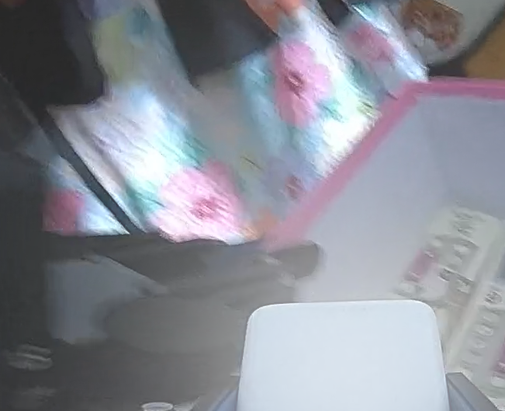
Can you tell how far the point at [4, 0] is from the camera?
The estimated depth of the point at [4, 0] from the camera is 60.7 centimetres.
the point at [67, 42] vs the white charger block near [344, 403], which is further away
Of the point at [67, 42] and the white charger block near [344, 403], the one farther from the camera is the point at [67, 42].
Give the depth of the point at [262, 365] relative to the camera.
From the viewpoint of this photo, the point at [262, 365] is 12.4 centimetres away.
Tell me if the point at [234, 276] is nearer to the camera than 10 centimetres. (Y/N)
N.
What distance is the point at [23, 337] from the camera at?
Along the camera's viewing axis, the point at [23, 337] is 13.8 centimetres out.
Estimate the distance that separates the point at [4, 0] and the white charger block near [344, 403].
A string stretched from the point at [4, 0] to the white charger block near [344, 403] would measure 64.9 centimetres.
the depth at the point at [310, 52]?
The point at [310, 52] sits 107.9 centimetres from the camera.
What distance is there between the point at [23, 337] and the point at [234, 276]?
Measured point to point, the point at [23, 337] and the point at [234, 276] are 9.8 centimetres apart.
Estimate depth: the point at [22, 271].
As far as I can tell, the point at [22, 271] is 13.6 centimetres from the camera.
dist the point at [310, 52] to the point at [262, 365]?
distance from the point at [310, 52] to the point at [262, 365] is roughly 101.4 centimetres
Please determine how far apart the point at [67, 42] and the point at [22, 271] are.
The estimated distance from the point at [22, 271] to the point at [67, 42] is 60.9 centimetres.
